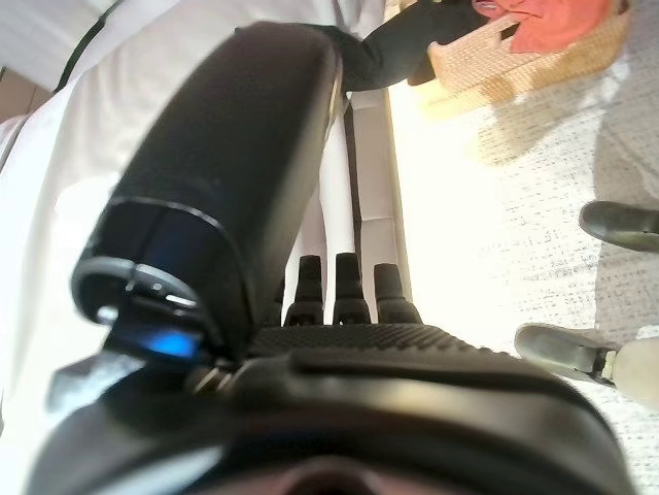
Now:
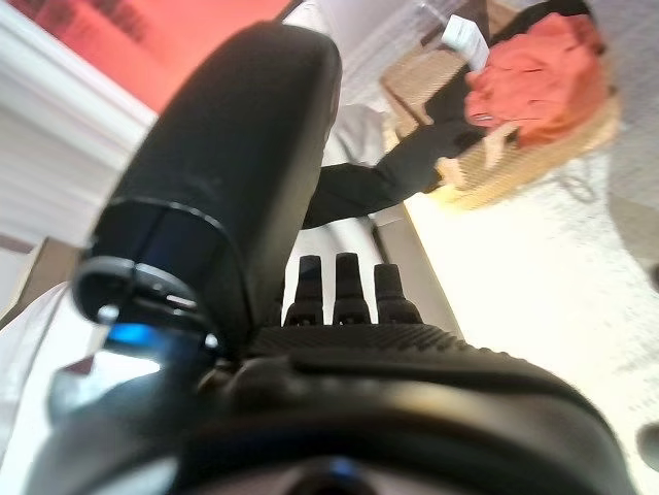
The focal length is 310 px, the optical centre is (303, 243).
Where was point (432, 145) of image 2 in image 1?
[431, 27]
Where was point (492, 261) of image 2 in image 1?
[453, 170]
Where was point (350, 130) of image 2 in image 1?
out of view
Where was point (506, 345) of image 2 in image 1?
[438, 245]
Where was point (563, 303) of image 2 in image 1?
[499, 216]
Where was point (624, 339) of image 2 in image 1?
[537, 254]
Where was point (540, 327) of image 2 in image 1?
[472, 233]
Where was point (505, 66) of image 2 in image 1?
out of view
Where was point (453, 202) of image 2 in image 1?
[437, 105]
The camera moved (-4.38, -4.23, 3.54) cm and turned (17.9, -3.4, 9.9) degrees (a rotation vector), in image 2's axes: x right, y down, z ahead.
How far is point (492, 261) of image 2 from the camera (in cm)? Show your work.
In image 1: (453, 170)
Lens distortion: small
Corrected for the turn = (453, 170) rotated by (-17.9, 3.4, -9.9) degrees = (464, 241)
Parallax in x = 464 - 492 = -28 px
Pixels from centre = 464 - 303 = 161 px
Depth = (focal length * move right - pixels from centre * move ahead) / parallax = (310 * (-4.38) - 161 * 3.54) / (-28) = (-1357.8 - 569.94) / (-28) = -1927.74 / (-28) = 68.8 cm
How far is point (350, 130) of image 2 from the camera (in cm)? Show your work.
In image 1: out of view, so can't triangulate
Depth by eye ≈ 69.8 cm
